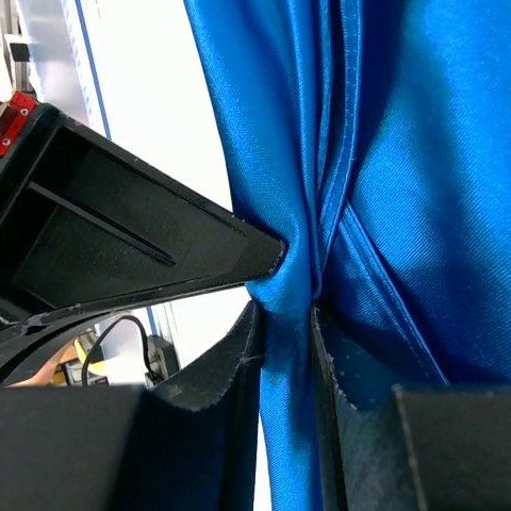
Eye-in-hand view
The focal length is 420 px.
Is the gripper more to the left than the cloth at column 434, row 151 is?
a) Yes
b) No
a)

Can you tell how far the cloth is from the camera?
a) 10.3 centimetres
b) 45.4 centimetres
c) 21.6 centimetres
d) 4.9 centimetres
a)

